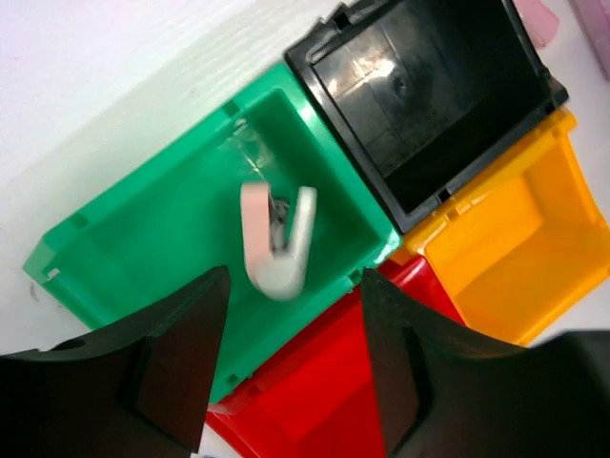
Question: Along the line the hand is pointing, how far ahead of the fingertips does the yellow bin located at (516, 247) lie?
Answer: The axial distance from the jaws to the yellow bin located at (516, 247) is 11.7 centimetres.

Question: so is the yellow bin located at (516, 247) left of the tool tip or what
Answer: no

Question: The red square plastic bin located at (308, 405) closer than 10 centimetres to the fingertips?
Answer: no

